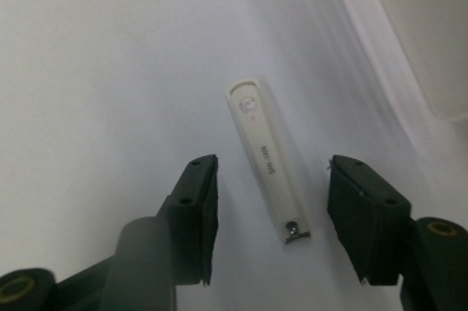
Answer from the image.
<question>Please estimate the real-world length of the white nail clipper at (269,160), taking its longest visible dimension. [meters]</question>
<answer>About 0.073 m, I think.</answer>
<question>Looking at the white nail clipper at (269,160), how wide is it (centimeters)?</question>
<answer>Best guess: 1.3 cm.</answer>
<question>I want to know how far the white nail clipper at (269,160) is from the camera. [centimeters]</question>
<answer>12.7 cm.</answer>
